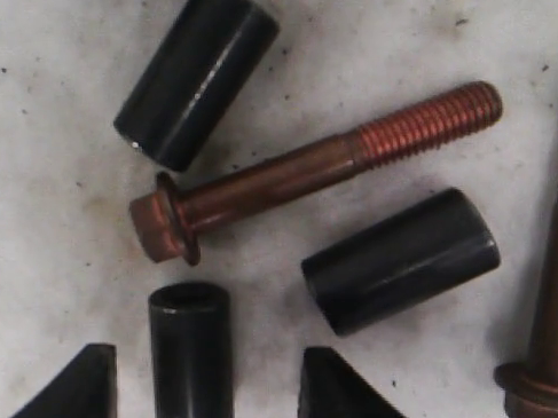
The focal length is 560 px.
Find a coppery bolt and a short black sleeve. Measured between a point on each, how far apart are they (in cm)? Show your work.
Coppery bolt: pixel (313, 173), depth ≈ 11.1 cm
Short black sleeve: pixel (189, 368), depth ≈ 11.9 cm
Offset in the image plane ≈ 4.7 cm
Depth offset = 11.9 - 11.1 = 0.8 cm
Straight-line distance = sqrt(offset in the image plane^2 + depth offset^2) = sqrt(4.7^2 + 0.8^2) = 4.8 cm
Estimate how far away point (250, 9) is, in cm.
10.0
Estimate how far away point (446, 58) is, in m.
0.112
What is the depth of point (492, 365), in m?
0.126
